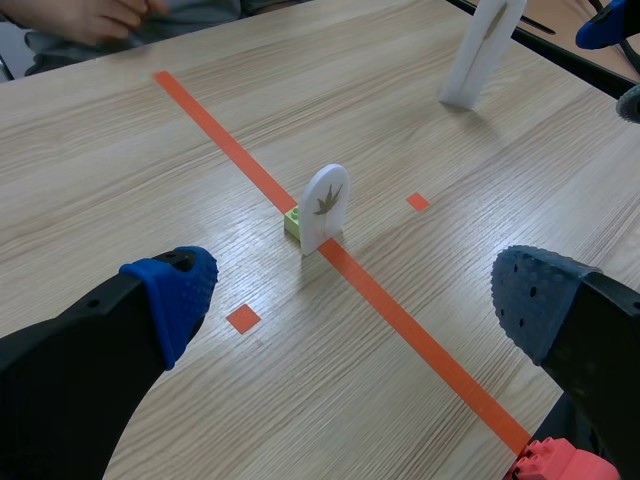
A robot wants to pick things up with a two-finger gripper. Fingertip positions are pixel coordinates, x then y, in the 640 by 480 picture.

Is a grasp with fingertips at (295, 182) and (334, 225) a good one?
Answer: Yes

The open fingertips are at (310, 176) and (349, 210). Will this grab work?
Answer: Yes

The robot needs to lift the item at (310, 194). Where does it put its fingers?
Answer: [[287, 219], [352, 176]]

